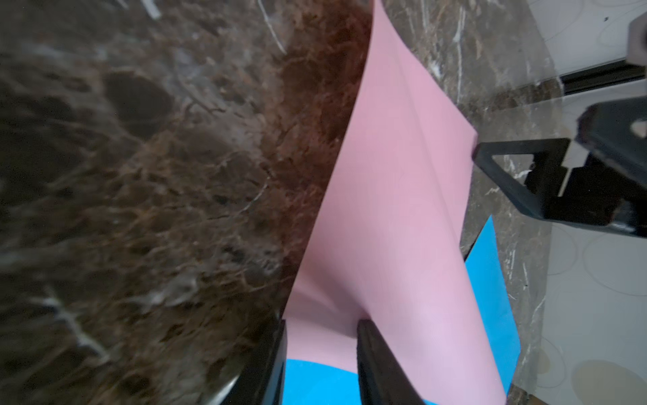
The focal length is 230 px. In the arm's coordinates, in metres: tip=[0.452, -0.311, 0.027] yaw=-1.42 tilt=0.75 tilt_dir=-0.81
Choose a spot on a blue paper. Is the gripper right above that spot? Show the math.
Blue paper: at (317, 384)
Going straight down, the gripper lands at: (306, 319)
Error right in the picture ≈ 0.007 m
Error up in the picture ≈ -0.034 m
Picture right, in the arm's axes = (cos(yaw), sin(yaw)) = (cos(-1.42), sin(-1.42)) = (0.150, -0.989)
Picture up, in the arm's axes = (-sin(yaw), cos(yaw)) = (0.989, 0.150)
Move = error right × picture right + error up × picture up = 0.007 × (0.150, -0.989) + (-0.034) × (0.989, 0.150) = (-0.033, -0.012) m
Goal = tip + move = (0.452, -0.311) + (-0.033, -0.012) = (0.419, -0.323) m
Distance to move = √((-0.033)² + (-0.012)²) = 0.035 m
Lined up (within 0.02 m)? 0.035 ≥ 0.02, so no
